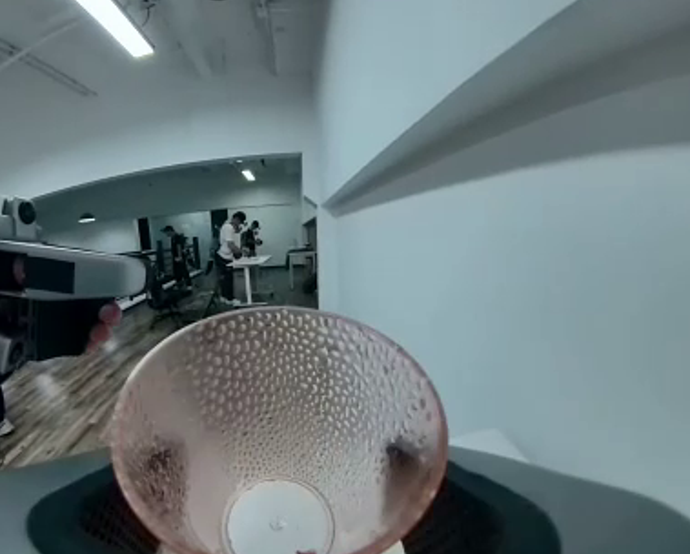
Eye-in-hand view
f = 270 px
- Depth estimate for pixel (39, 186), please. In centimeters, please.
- Looks like 252 centimeters.
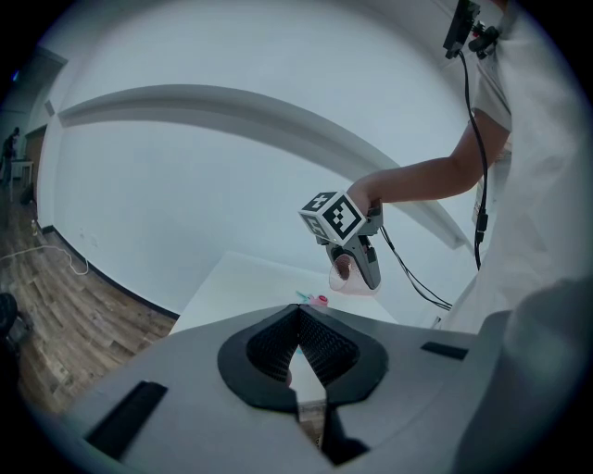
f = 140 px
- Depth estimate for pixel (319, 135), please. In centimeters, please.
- Looks like 65 centimeters.
